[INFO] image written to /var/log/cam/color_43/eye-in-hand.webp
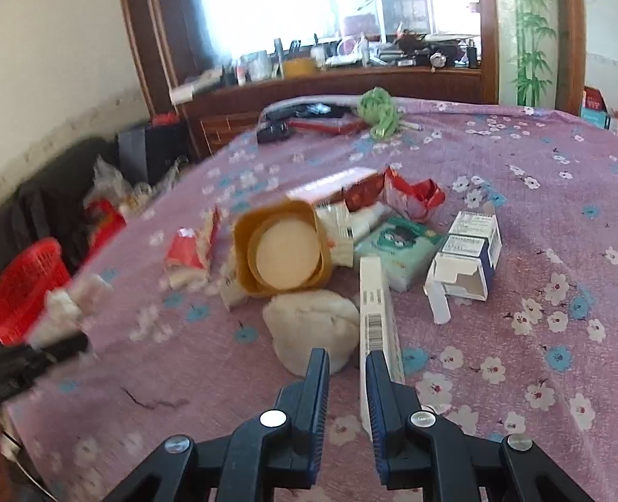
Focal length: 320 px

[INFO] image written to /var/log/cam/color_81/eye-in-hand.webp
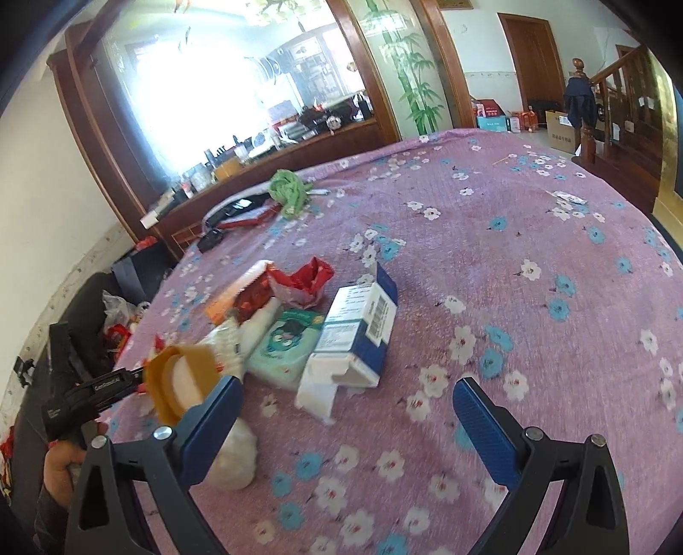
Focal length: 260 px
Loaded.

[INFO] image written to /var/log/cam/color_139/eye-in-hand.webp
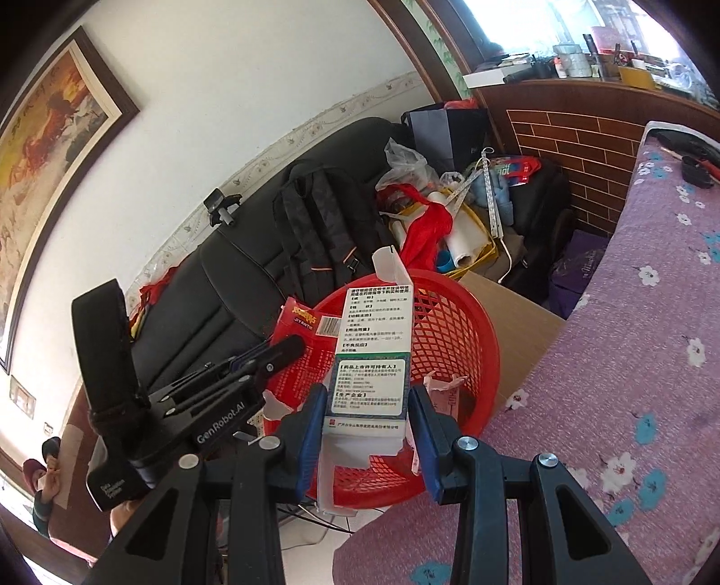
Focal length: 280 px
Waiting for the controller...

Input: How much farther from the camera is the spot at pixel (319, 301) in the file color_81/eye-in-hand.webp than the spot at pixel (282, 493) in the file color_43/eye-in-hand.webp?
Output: 13.3 cm
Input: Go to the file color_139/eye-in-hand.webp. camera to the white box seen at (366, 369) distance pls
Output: 11.4 cm
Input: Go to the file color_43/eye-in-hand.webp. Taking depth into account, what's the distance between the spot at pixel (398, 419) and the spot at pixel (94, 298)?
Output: 25.6 cm
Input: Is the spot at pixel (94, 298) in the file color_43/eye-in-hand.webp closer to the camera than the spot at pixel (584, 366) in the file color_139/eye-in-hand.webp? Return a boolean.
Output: false
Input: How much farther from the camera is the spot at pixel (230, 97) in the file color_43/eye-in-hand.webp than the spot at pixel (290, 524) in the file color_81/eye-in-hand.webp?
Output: 93.3 cm
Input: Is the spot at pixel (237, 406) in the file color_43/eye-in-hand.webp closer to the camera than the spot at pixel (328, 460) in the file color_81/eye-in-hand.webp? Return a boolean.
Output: false
